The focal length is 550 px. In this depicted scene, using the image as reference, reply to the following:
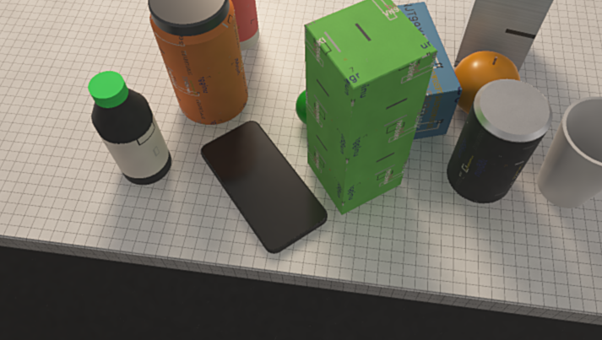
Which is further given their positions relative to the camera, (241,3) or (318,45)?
(241,3)

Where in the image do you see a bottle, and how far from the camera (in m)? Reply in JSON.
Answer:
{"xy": [128, 129], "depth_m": 0.487}

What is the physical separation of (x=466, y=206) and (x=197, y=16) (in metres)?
0.316

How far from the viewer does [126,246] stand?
533 mm

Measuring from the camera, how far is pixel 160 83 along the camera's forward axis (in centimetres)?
63.3

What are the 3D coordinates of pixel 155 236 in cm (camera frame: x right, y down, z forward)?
(-14.1, 6.5, 53.7)

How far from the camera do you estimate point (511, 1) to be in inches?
21.08

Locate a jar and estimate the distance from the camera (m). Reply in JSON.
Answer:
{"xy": [199, 45], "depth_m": 0.491}

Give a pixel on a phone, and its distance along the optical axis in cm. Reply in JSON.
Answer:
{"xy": [263, 186], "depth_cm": 55.3}

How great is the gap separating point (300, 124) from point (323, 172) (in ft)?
0.290

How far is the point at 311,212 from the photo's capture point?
53.7cm

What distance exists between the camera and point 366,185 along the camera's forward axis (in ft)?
1.690

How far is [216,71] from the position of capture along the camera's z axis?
1.726ft

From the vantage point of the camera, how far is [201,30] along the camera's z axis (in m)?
0.481

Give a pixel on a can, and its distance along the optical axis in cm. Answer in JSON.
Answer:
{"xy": [497, 139], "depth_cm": 45.0}

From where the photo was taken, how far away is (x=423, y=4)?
0.581 m

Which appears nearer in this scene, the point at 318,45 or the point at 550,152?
the point at 318,45

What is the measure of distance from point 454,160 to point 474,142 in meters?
0.055

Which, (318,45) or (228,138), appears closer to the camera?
(318,45)

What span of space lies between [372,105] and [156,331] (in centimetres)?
92.3

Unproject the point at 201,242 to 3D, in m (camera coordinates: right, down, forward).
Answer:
(-0.096, 0.070, 0.533)
